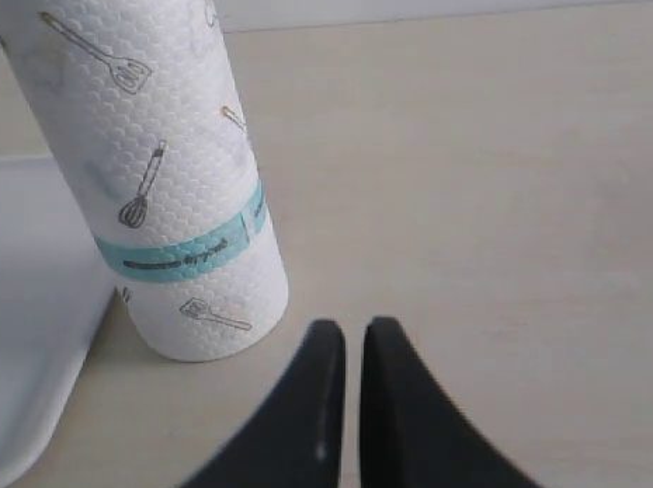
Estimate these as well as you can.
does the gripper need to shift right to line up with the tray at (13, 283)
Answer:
nope
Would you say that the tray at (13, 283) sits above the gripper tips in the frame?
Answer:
yep
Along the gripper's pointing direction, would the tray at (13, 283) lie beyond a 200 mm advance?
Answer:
yep
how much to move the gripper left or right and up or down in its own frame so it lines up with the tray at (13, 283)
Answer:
left 197 mm, down 124 mm
